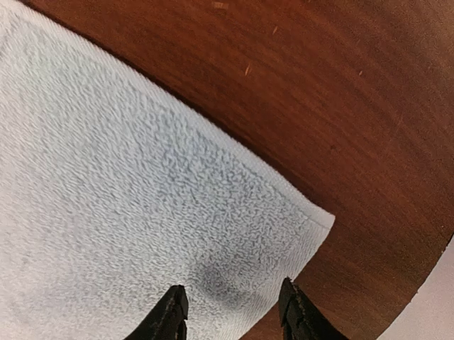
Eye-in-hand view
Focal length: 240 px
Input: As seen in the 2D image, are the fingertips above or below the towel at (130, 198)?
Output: In the 2D image, the fingertips are below the towel at (130, 198).
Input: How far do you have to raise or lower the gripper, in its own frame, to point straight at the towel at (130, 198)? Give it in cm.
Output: The TCP, moving up or down in the gripper's own frame to center on the towel at (130, 198), needs to go 3.6 cm up.
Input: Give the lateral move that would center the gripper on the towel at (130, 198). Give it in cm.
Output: Centering the tool tip on the towel at (130, 198) calls for a sideways translation of 4.5 cm left.
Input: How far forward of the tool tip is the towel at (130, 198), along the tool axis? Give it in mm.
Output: Counting only the direction the gripper points, the towel at (130, 198) is ahead of the jaw tips by 21 mm.
